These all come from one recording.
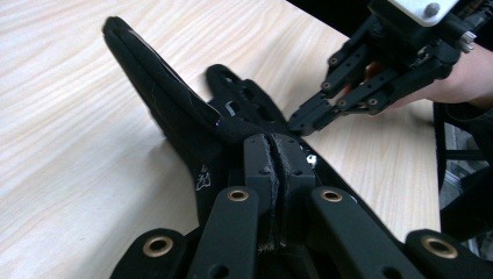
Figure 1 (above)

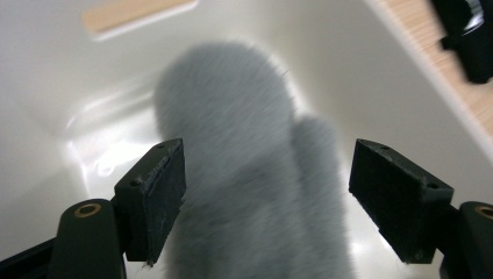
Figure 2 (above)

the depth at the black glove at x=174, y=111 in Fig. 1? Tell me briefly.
12.1cm or so.
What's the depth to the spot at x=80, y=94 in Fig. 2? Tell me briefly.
Approximately 18.1cm.
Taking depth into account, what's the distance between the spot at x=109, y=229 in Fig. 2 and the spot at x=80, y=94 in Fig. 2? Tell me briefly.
Approximately 16.0cm.
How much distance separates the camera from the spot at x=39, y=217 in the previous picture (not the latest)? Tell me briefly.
That's 14.2cm.
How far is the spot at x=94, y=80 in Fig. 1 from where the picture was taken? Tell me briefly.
I'd say 20.3cm.
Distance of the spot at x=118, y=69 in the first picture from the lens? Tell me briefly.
Close to 21.5cm.
